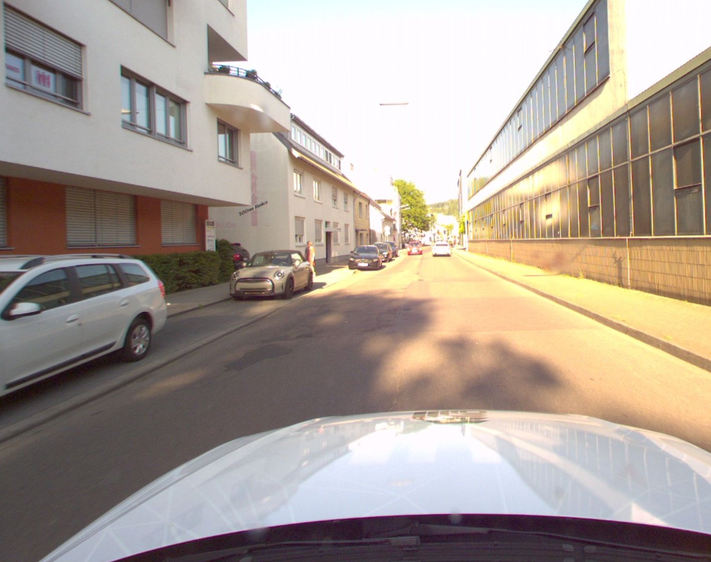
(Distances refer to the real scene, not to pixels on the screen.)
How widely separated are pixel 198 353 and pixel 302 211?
1953cm

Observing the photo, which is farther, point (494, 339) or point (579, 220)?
point (579, 220)

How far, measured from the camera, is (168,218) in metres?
17.4

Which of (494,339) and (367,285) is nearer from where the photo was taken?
(494,339)

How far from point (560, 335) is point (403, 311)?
386 centimetres

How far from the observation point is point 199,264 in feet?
57.7

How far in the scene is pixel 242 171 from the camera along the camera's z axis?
749 inches

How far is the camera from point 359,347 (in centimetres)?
712

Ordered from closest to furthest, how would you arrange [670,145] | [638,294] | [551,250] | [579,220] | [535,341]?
[535,341] < [670,145] < [638,294] < [579,220] < [551,250]

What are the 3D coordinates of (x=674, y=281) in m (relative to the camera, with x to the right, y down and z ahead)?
(6.72, 0.05, 8.52)

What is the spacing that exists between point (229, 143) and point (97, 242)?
21.0ft

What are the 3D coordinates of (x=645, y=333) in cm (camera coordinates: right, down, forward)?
(432, 81, 619)

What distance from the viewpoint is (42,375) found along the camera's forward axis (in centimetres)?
559

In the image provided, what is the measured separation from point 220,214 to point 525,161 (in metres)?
16.1

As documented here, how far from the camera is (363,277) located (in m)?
21.8

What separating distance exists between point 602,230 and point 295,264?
9511 millimetres

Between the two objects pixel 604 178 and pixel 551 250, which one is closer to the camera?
pixel 604 178

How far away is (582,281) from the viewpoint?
43.4 feet

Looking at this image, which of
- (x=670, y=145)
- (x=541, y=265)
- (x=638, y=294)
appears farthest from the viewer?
(x=541, y=265)

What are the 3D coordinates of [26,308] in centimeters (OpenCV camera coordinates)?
(-318, 23, 532)

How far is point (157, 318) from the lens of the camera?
7818 mm

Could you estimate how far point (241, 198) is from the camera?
62.5 feet

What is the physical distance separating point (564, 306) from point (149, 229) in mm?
13073
